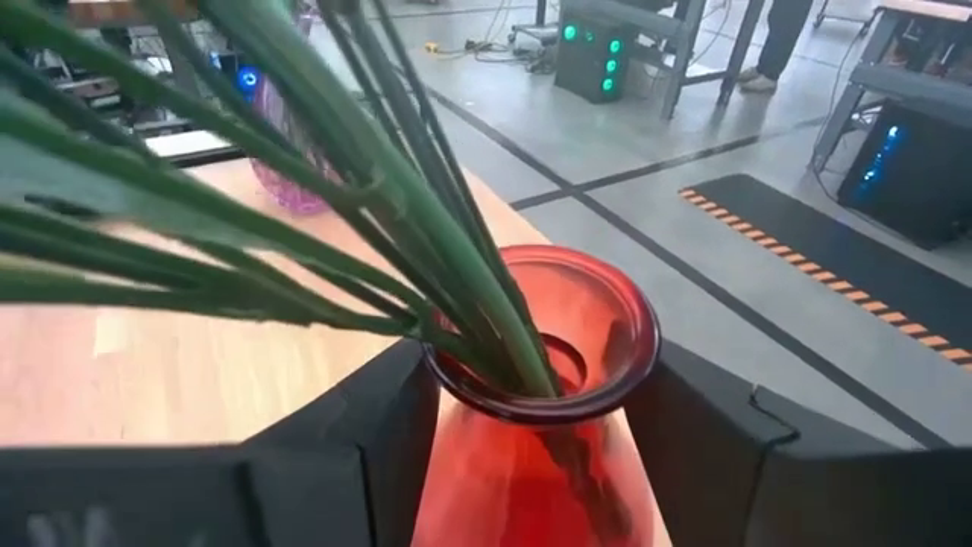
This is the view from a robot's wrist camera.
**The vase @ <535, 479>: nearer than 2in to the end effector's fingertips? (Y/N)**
Y

